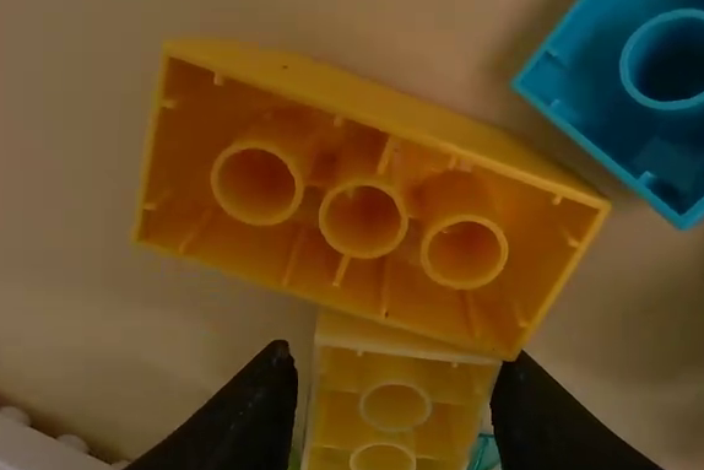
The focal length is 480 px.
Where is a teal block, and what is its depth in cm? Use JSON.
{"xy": [597, 42], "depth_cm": 7.2}
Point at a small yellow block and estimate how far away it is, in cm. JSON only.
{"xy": [336, 435], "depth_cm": 8.9}
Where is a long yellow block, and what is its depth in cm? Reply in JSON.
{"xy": [353, 101], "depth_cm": 6.7}
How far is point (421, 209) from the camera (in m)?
0.074
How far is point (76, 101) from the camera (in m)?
0.087
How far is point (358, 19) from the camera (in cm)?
7.9
